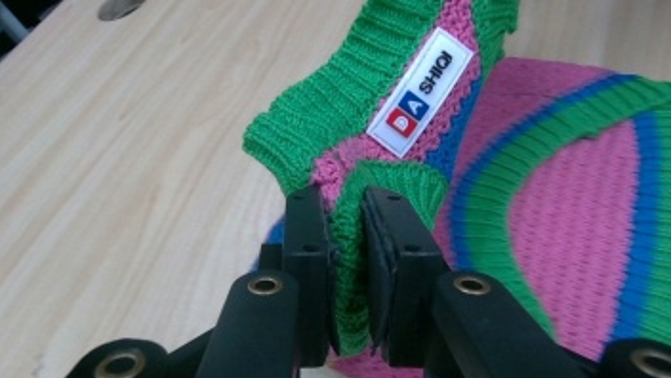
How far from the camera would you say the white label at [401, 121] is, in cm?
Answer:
12.2 centimeters
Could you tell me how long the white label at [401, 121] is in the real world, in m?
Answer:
0.037 meters
